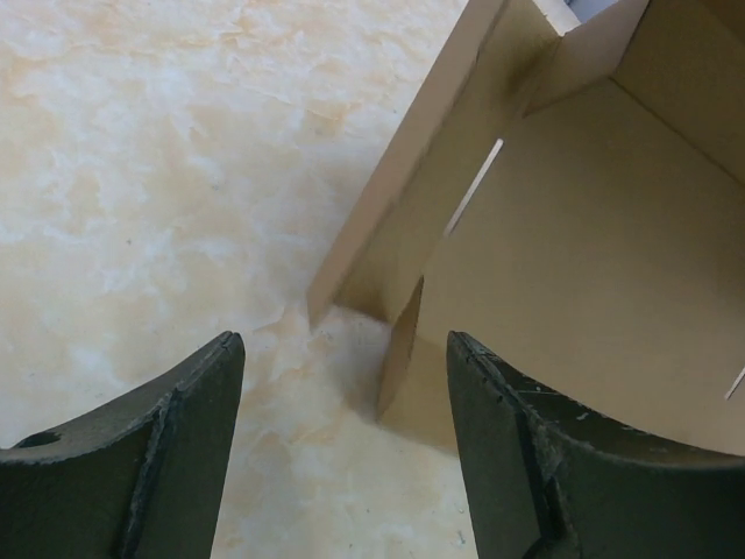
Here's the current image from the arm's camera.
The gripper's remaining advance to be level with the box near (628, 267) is 9.4 cm.
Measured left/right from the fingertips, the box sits 15.0 cm right.
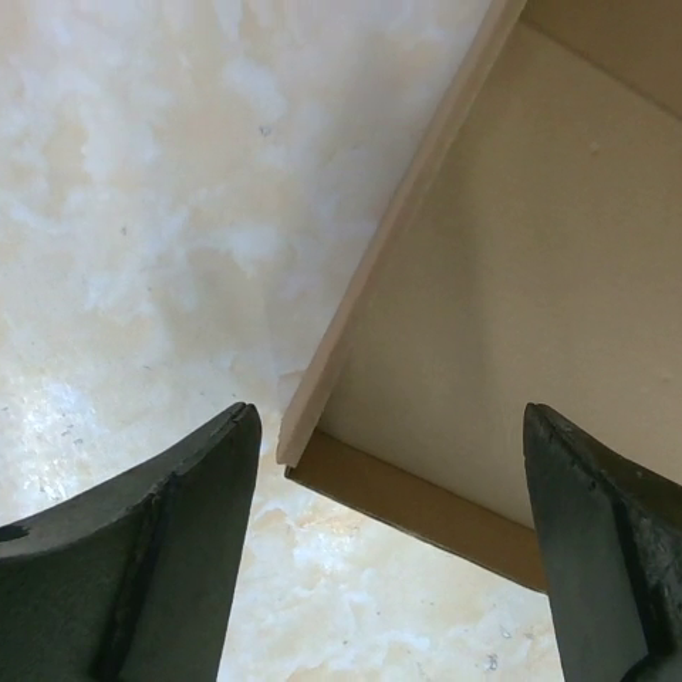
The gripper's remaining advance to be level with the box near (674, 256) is 11.0 cm.
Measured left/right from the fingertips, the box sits 11.8 cm right.
